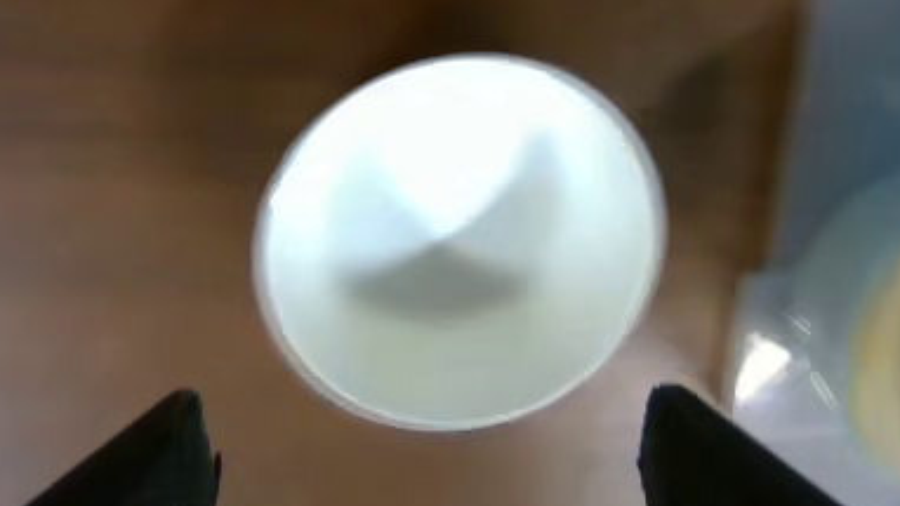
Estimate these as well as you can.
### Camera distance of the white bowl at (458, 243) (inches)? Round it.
Relative to the camera, the white bowl at (458, 243) sits at a depth of 11 inches.

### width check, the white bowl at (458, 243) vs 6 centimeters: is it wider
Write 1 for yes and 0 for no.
1

